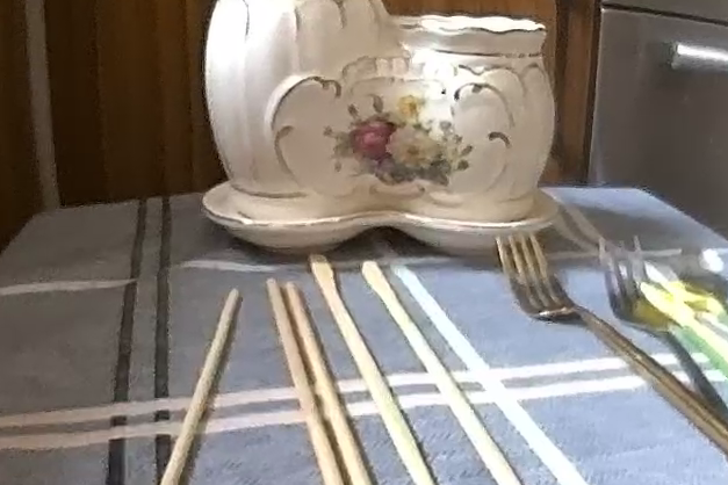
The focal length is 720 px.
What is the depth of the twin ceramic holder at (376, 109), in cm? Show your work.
True span ≈ 16.8 cm
Edges: (205, 96), (554, 98)
Span in the image = √((554 − 205)² + (98 − 96)²) = 349 px
Depth = focal length × true span / span in the image = 720 × 16.8 / 349 = 34.7 cm
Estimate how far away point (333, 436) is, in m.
0.217
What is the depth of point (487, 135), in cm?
31.7
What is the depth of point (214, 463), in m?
0.205
